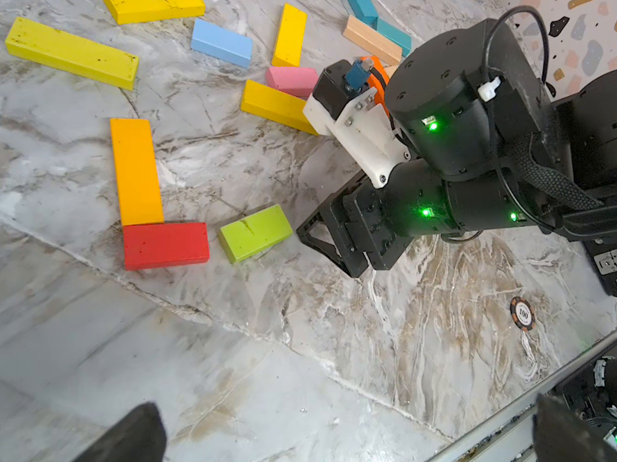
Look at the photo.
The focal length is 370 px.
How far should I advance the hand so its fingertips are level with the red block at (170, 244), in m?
0.187 m
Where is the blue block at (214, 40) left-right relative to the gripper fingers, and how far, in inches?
left 5.4 in
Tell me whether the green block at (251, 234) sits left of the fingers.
yes
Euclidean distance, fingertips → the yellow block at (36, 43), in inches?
14.6 in
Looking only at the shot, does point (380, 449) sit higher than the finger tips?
no
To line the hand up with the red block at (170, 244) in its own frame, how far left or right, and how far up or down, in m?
left 0.138 m / down 0.067 m
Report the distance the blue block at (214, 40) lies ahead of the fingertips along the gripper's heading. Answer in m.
0.356 m
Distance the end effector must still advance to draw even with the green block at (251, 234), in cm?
22.1 cm
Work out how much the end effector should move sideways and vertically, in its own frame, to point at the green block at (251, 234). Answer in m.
left 0.084 m / down 0.080 m
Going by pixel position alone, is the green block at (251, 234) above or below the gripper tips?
above
